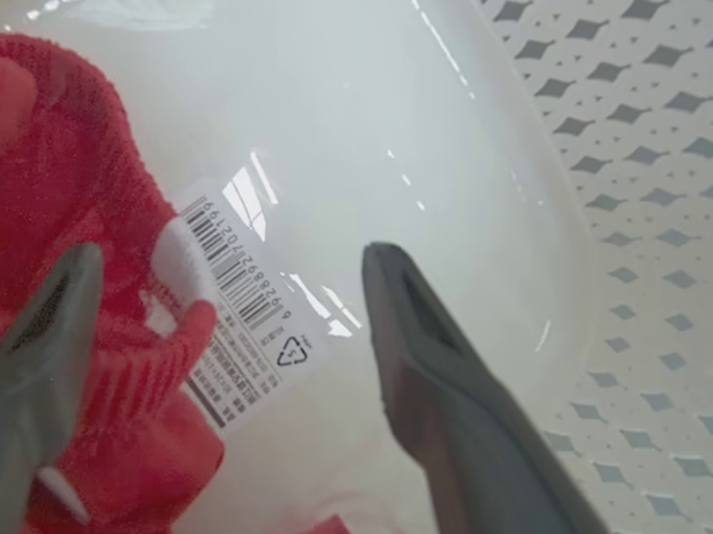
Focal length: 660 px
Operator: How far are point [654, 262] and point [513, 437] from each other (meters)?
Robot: Close to 0.122 meters.
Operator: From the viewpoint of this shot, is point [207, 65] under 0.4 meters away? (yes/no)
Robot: Yes.
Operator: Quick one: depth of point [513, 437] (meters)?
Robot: About 0.080 meters from the camera.
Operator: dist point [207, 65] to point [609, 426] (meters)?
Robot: Around 0.142 meters, point to point.
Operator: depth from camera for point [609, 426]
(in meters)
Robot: About 0.181 meters.
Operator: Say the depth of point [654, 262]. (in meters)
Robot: Maybe 0.185 meters.
